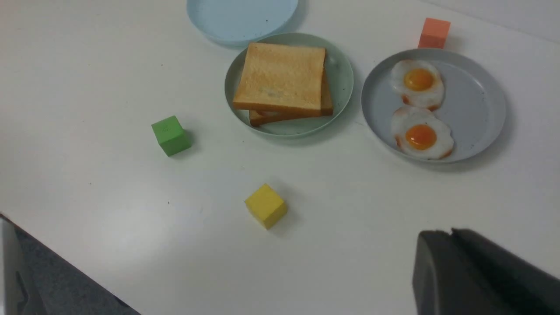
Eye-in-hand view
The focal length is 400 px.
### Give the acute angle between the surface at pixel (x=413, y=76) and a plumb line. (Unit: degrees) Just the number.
83

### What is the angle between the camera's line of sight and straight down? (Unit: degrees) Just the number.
29

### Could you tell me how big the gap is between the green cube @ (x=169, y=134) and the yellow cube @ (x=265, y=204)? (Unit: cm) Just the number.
13.1

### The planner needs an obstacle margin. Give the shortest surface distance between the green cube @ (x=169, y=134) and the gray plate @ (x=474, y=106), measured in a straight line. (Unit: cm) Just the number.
24.1

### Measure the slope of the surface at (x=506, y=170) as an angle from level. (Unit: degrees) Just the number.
0

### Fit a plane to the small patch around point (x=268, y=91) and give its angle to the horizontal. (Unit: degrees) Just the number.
4

